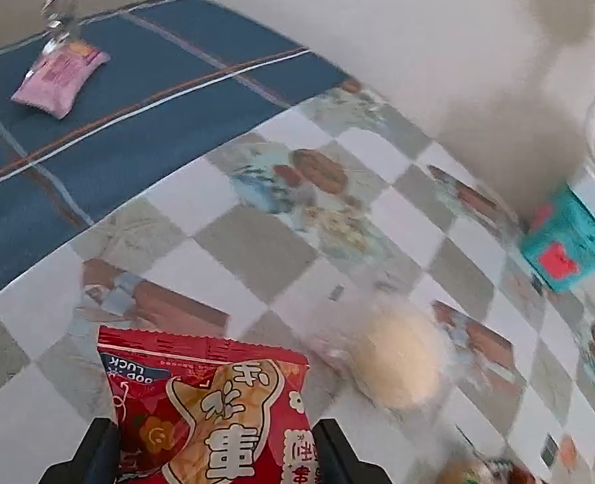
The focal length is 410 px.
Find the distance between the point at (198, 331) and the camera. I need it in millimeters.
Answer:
approximately 219mm
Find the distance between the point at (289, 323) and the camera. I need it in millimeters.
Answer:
approximately 244mm
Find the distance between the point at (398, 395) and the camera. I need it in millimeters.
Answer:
approximately 212mm
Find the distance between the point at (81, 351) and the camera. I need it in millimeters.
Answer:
approximately 188mm
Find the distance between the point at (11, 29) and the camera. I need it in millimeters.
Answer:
approximately 799mm
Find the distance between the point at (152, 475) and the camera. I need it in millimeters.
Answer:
approximately 83mm
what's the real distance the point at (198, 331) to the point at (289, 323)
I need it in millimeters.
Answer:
approximately 56mm
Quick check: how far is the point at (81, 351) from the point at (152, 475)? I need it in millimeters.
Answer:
approximately 131mm
